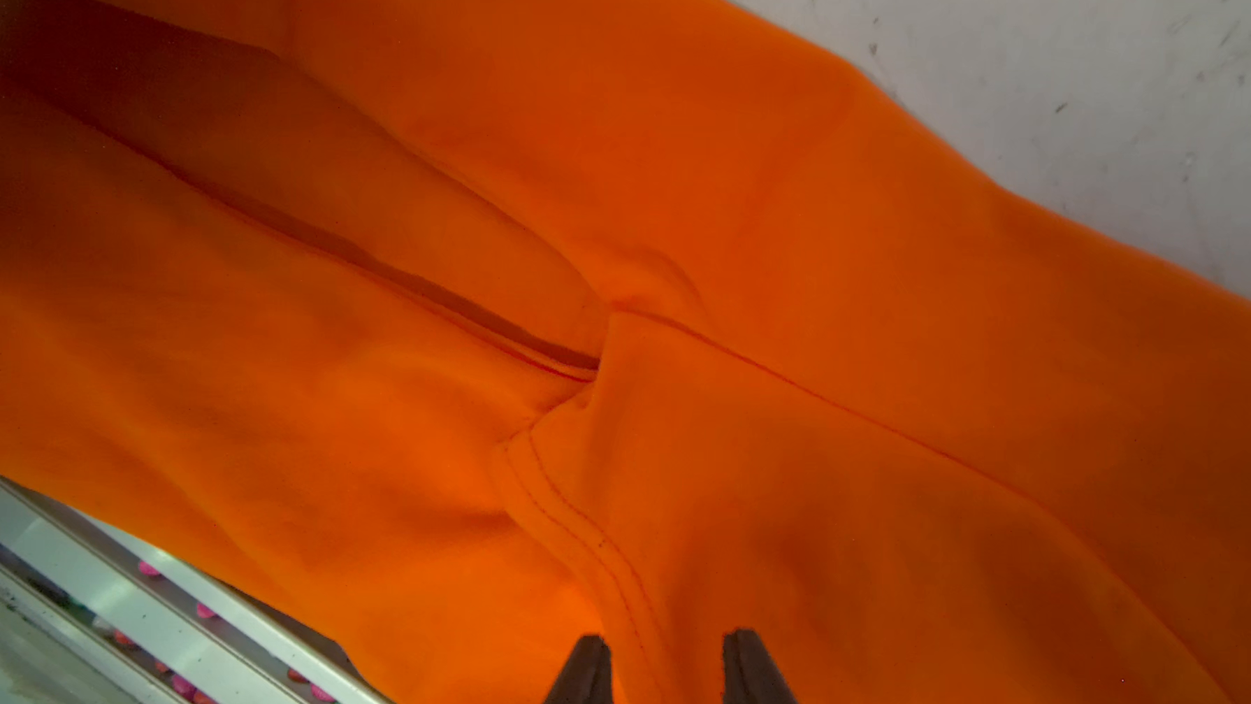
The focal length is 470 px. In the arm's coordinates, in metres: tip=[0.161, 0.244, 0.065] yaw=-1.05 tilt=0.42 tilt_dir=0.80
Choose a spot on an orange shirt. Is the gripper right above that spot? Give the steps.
Orange shirt: at (934, 442)
Going straight down, the gripper lands at: (685, 558)
Offset right in the picture ≈ 0.071 m
Offset up in the picture ≈ 0.034 m
Picture right, in the arm's axes = (cos(yaw), sin(yaw)) = (cos(-1.05), sin(-1.05)) = (0.498, -0.867)
Picture up, in the arm's axes = (-sin(yaw), cos(yaw)) = (0.867, 0.498)
Move = offset right * picture right + offset up * picture up = 0.071 * (0.498, -0.867) + 0.034 * (0.867, 0.498) = (0.065, -0.045) m
New position = tip + move = (0.161, 0.244) + (0.065, -0.045) = (0.226, 0.199) m
Length of the move = sqrt(0.065^2 + (-0.045)^2) = 0.079 m
Lined up (within 0.02 m)? 0.079 >= 0.02, so no
